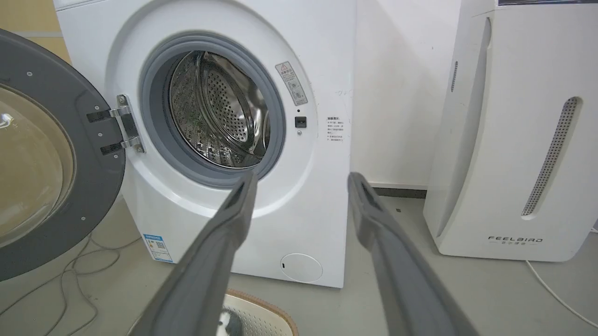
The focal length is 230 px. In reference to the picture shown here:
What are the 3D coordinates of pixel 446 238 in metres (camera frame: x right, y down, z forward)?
(0.446, 0.220, 0.679)

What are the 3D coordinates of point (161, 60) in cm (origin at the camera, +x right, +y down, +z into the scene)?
(-27.5, -20.9, 45.3)

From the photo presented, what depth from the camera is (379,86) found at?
83.6 centimetres

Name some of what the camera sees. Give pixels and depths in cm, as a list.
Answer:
- door [52, 159]: 40.4 cm

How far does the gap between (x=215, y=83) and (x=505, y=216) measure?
100.1cm

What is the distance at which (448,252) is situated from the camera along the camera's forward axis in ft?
2.310

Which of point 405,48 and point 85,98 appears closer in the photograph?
point 85,98

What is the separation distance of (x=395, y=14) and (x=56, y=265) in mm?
1448

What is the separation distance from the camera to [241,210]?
88mm

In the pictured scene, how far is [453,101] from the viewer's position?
2.018ft

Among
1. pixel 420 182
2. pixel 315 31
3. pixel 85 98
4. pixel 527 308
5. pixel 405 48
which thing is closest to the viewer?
pixel 315 31

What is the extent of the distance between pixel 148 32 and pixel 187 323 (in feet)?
1.815

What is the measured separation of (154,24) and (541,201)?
0.967m

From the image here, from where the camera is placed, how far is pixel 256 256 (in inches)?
24.42

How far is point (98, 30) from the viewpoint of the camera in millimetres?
438

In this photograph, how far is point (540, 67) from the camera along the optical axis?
43.7cm

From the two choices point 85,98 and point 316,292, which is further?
point 316,292

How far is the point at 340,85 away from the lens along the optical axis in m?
0.389
